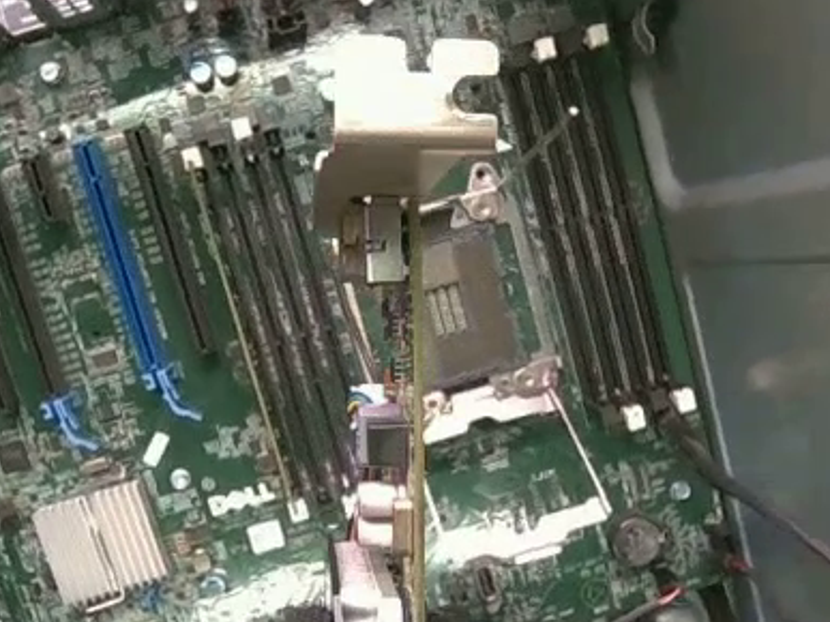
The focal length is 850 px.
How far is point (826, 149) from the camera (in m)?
0.23
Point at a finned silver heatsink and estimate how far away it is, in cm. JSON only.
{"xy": [101, 543], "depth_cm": 33.3}
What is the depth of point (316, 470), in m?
0.34
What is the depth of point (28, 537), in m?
0.34
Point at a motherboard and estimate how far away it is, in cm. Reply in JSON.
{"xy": [101, 307], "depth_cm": 33.1}
